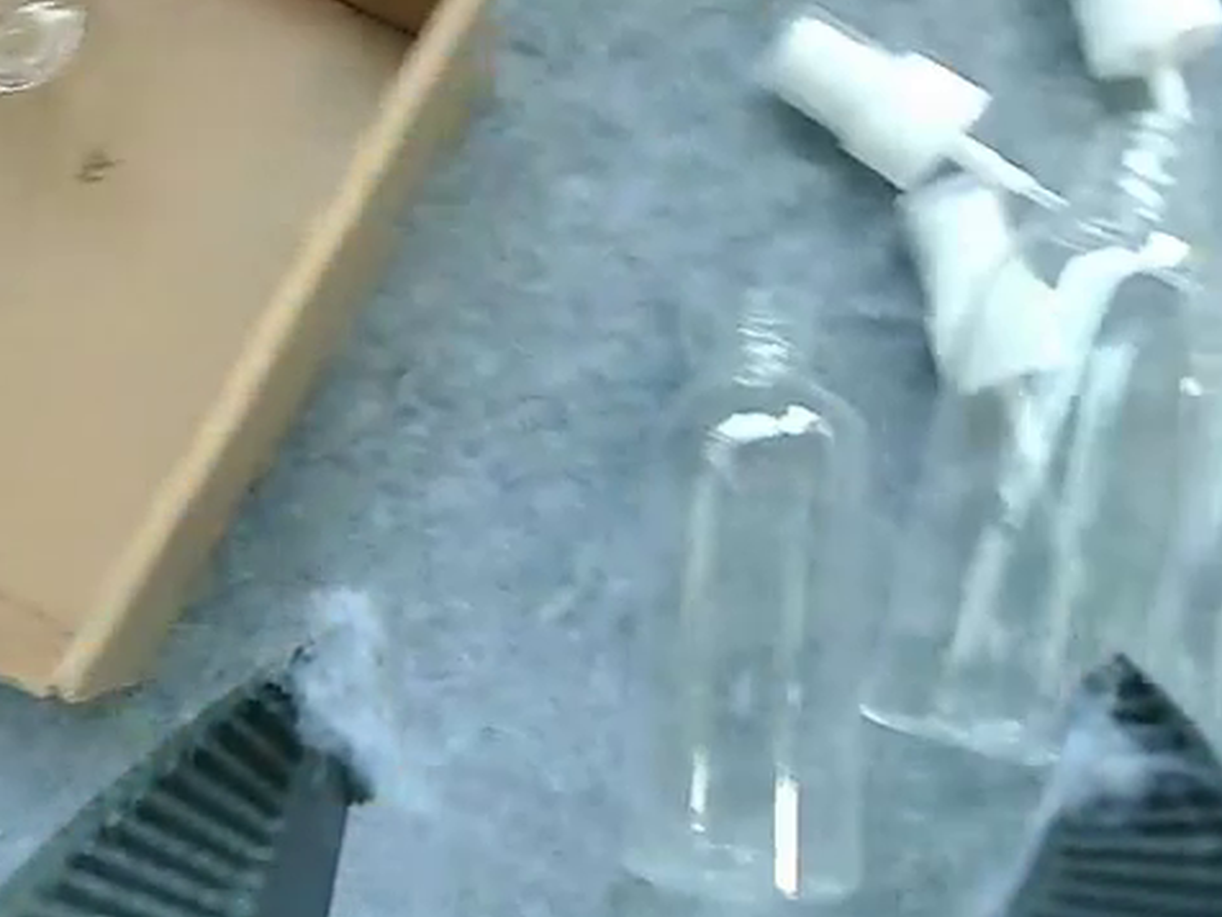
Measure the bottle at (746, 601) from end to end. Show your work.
Actual size ≈ 12.2 cm
Endpoints: (743, 897), (751, 294)
Size in pixels = sqrt((751 - 743)^2 + (897 - 294)^2) = 603 px
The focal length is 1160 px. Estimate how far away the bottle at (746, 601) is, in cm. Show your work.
Depth = focal length * actual size / size in pixels = 1160 * 12.2 / 603 = 23.5 cm
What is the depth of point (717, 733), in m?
0.23
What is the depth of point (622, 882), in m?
0.23
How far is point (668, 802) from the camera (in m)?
0.23
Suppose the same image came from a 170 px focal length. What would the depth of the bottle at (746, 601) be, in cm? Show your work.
Depth = focal length * actual size / size in pixels = 170 * 12.2 / 603 = 3.4 cm
